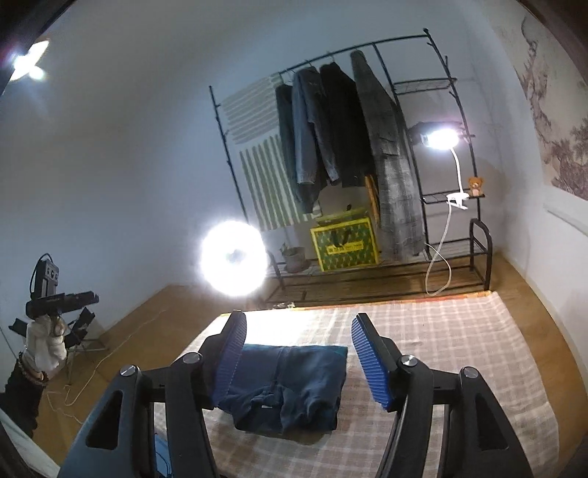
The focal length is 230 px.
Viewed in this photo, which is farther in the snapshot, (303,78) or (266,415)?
(303,78)

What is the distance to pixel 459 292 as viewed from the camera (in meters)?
1.054

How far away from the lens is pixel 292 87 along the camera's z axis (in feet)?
3.039

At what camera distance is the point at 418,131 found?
0.842 meters

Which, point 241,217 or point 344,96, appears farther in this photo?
point 241,217

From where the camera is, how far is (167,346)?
1423mm

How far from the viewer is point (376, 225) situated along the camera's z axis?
113.5cm

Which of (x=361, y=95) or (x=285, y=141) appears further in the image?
(x=285, y=141)

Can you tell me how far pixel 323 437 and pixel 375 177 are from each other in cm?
101.9

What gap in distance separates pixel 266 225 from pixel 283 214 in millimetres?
138

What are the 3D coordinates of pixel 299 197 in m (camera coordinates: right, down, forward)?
(0.019, -0.269, 1.035)

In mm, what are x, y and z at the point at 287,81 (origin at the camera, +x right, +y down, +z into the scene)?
(-44, -999, 1023)

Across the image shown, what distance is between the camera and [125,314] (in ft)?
6.619

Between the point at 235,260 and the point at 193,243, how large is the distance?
4.439 ft

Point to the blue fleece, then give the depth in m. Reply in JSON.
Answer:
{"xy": [294, 382], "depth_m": 0.446}

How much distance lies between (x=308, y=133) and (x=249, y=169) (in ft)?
1.758

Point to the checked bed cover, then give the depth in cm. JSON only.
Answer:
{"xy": [459, 349], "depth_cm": 42.3}

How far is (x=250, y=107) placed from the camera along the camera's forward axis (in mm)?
1128

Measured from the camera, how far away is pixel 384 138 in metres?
0.781
